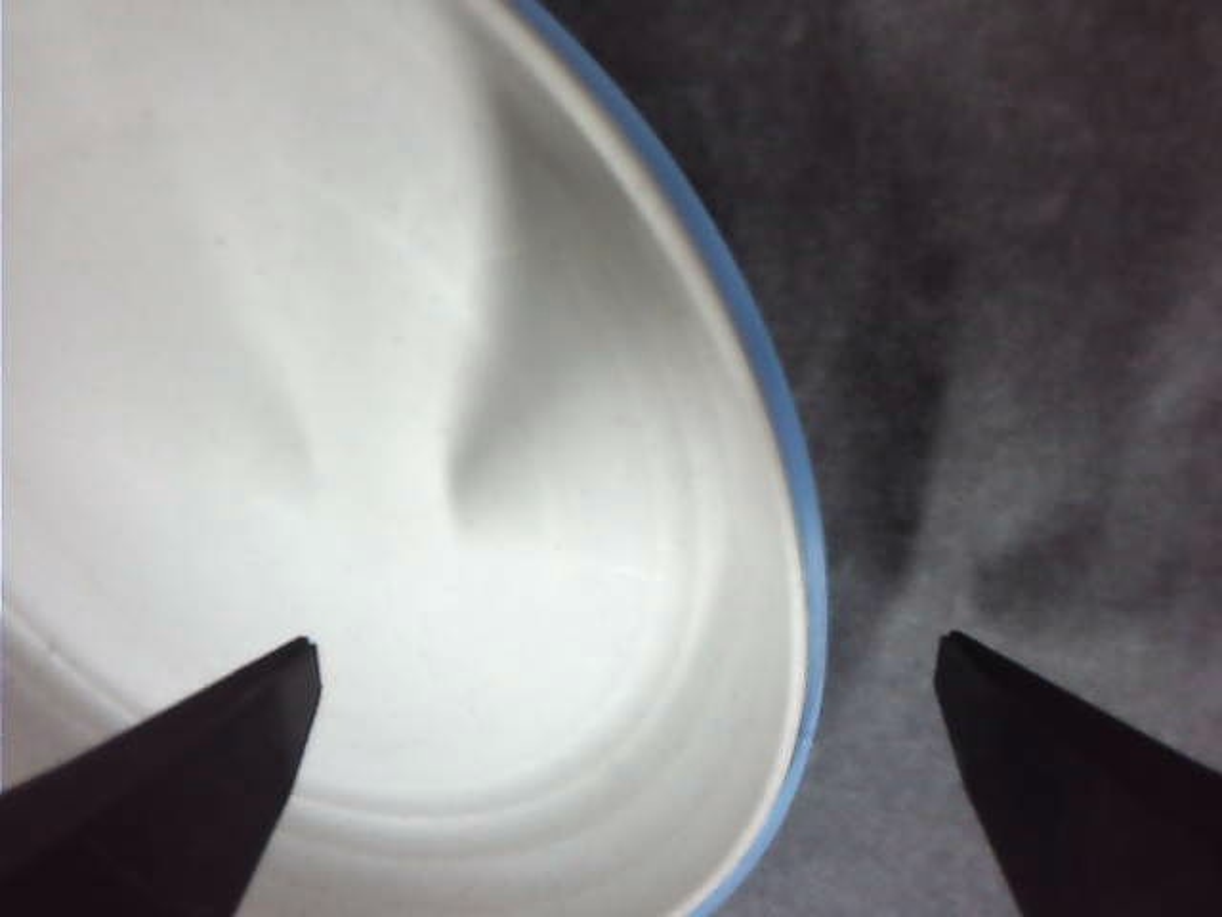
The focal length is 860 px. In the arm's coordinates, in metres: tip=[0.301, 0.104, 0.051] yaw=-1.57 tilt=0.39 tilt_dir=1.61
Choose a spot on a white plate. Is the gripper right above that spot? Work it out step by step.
White plate: pixel (392, 371)
Where the gripper would land: (670, 608)
Gap right in the image ≈ -0.048 m
Gap up in the image ≈ 0.034 m
Image right, in the arm's axes = (cos(yaw), sin(yaw)) = (cos(-1.57), sin(-1.57)) = (0.001, -1.000)
Image up, in the arm's axes = (-sin(yaw), cos(yaw)) = (1.000, 0.001)
Move = gap right × image right + gap up × image up = -0.048 × (0.001, -1.000) + 0.034 × (1.000, 0.001) = (0.034, 0.048) m
Goal = tip + move = (0.301, 0.104) + (0.034, 0.048) = (0.335, 0.152) m
Length of the move = √(0.034² + 0.048²) = 0.059 m
Lined up (within 0.02 m)? 0.059 ≥ 0.02, so no
